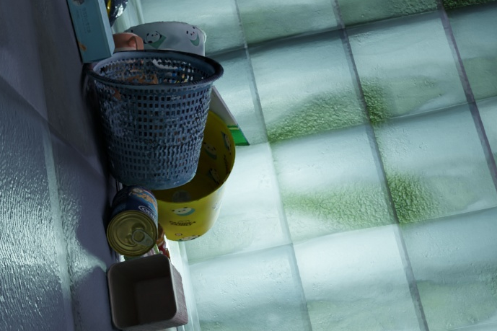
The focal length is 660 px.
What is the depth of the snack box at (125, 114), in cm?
124.7
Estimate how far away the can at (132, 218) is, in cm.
102.2
